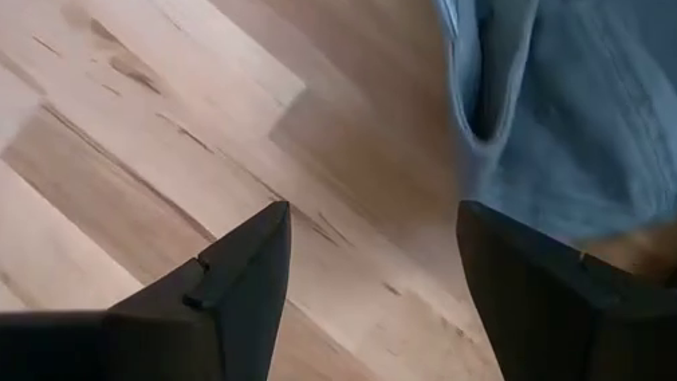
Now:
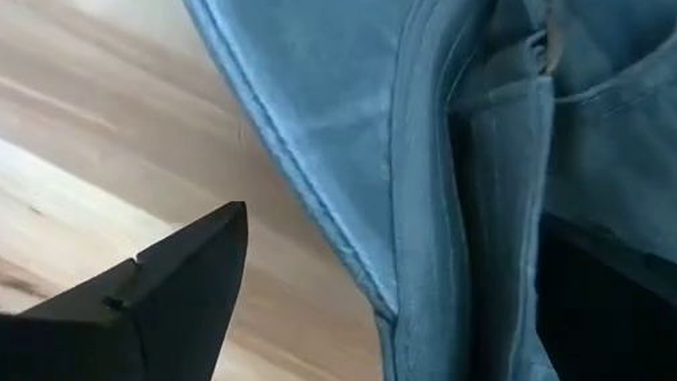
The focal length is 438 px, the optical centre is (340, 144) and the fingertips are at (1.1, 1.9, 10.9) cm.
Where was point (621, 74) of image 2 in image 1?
[564, 4]
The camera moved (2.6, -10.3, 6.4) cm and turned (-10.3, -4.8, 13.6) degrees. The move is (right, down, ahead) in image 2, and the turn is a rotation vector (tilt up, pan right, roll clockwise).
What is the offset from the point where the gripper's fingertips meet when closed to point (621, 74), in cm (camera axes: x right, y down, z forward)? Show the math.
In image 1: (564, 4)
Lens distortion: small
Corrected for the turn = (564, 4) rotated by (10.3, 4.8, -13.6) degrees = (580, -161)
Parallax in y = -161 - 74 = -235 px
Pixels from centre = -161 - 144 = -305 px
Depth = (focal length × move down - pixels from centre × move ahead) / parallax = (438 × (-10.3) - (-305) × 6.4) / (-235) = (-4511.4 - (-1952)) / (-235) = -2559.4 / (-235) = 10.9 cm
Right of the camera = (x - centre x) × depth / focal length = (621 - 340) × 10.9 / 438 = 7.0 cm
Down from the camera = (y - centre y) × depth / focal length = (74 - 144) × 10.9 / 438 = -1.7 cm
Offset = (right, down, depth) - fingertips = (7.0, -1.7, 10.9) - (1.1, 1.9, 10.9) = (5.9, -3.6, 0.0) cm
Between the fingers? no
